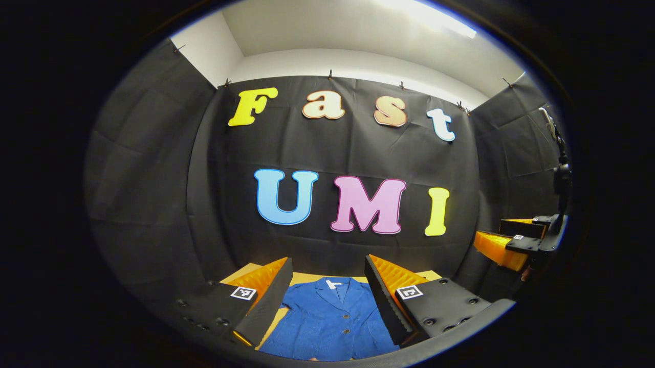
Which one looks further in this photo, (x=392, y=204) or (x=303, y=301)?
(x=392, y=204)

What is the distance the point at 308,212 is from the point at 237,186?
1.403 ft

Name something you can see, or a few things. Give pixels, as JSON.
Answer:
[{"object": "blue garment", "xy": [332, 322]}]

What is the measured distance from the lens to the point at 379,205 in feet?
2.524

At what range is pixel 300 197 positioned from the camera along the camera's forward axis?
2.605ft

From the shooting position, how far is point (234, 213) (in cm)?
80.1

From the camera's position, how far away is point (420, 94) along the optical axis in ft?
2.545

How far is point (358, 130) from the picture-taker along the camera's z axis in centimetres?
77.8

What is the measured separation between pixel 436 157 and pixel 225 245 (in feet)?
4.483

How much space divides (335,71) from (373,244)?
3.992 feet

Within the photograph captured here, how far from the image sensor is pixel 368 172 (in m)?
0.778

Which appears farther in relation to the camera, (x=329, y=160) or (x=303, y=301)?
(x=329, y=160)

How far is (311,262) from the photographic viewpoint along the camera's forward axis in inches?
31.33

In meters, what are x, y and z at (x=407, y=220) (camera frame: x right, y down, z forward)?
(0.410, 0.186, 0.758)

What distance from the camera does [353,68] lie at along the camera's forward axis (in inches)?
32.11

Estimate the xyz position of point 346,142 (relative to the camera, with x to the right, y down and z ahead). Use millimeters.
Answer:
(94, -263, 789)

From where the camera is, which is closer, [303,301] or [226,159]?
[303,301]

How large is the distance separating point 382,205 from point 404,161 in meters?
0.284
